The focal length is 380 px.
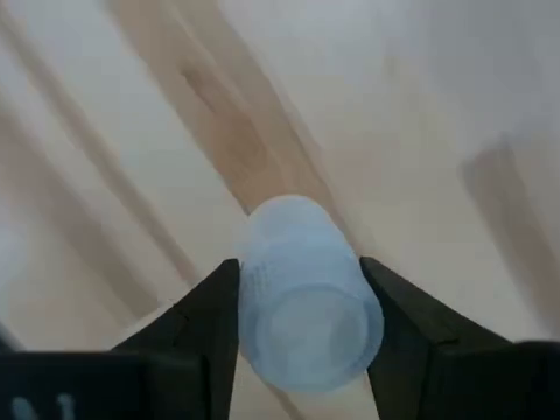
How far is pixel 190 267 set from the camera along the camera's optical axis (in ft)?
0.565

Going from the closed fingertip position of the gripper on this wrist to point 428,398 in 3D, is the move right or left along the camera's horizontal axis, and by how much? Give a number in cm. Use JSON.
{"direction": "right", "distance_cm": 2.0}

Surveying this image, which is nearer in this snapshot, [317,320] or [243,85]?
[317,320]

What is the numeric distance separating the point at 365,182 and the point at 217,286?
0.331 feet

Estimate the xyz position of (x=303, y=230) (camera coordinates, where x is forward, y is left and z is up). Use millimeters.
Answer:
(98, -6, -5)

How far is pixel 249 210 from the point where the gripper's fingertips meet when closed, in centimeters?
6.2

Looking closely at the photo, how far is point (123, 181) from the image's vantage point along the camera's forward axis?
0.519 ft

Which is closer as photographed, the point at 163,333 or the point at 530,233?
the point at 163,333

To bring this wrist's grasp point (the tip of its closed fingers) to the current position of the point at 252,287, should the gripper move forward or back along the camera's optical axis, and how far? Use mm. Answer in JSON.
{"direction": "back", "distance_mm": 27}

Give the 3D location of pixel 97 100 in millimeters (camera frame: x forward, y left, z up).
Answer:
(148, 74, 44)

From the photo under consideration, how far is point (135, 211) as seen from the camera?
16.2 centimetres

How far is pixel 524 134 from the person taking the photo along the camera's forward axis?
0.165 meters

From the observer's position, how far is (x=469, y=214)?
0.174 m

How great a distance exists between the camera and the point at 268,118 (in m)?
0.155

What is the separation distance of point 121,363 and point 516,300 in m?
0.203

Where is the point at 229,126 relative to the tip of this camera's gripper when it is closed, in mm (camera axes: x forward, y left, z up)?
(45, 24, 53)

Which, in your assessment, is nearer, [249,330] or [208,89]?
[249,330]

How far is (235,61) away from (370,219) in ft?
0.289

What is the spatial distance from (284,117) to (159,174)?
0.189 ft

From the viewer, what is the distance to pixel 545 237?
0.179 meters

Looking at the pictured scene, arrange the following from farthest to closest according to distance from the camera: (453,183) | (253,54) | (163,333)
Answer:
(453,183), (253,54), (163,333)

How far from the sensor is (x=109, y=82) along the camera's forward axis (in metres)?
0.146

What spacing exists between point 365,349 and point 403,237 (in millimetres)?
103

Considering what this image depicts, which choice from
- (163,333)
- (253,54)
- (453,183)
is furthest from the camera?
(453,183)

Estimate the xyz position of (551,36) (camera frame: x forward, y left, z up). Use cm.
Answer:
(15.4, -10.5, 6.7)

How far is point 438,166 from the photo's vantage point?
16.6cm

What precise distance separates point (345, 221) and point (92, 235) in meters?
0.113
